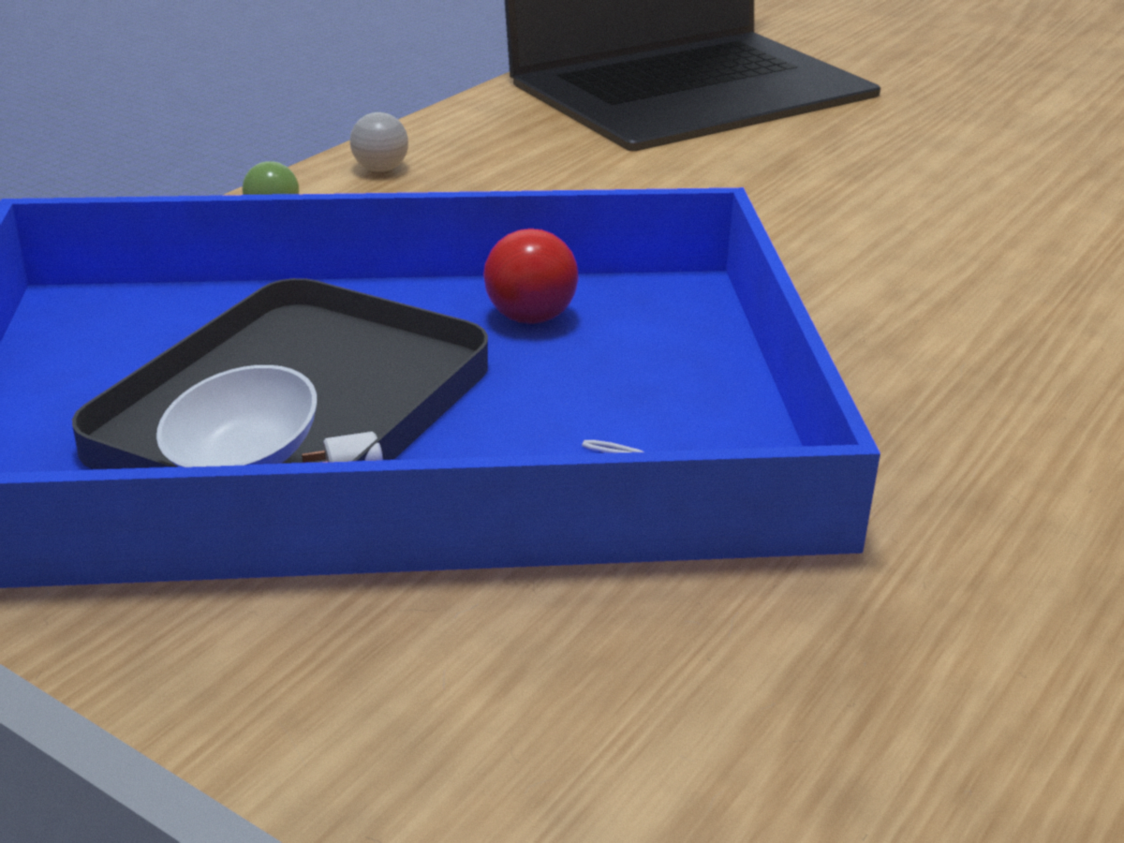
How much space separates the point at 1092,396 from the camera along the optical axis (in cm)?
104.7

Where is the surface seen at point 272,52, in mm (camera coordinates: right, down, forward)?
(-895, -1138, 4339)

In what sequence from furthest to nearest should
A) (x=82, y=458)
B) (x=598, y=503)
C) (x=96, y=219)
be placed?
1. (x=96, y=219)
2. (x=82, y=458)
3. (x=598, y=503)

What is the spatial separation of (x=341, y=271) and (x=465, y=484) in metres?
0.403

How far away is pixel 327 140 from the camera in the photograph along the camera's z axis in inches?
147.32

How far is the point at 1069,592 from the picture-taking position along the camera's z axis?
33.52 inches

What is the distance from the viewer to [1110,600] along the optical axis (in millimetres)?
846

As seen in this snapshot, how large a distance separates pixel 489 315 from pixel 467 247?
7.6cm

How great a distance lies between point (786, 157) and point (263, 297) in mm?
593

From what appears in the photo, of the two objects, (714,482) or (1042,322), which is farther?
(1042,322)

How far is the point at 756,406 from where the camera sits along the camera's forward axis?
1.018m

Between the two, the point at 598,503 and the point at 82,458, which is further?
the point at 82,458

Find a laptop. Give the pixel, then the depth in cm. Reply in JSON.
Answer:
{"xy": [665, 67], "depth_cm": 162.2}

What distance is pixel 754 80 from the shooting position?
5.238ft

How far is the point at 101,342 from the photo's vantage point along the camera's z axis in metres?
1.072

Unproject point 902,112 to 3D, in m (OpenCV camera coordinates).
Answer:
(0.376, -0.341, 1.553)

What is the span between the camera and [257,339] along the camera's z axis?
107.6 centimetres

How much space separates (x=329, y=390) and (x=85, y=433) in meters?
0.170
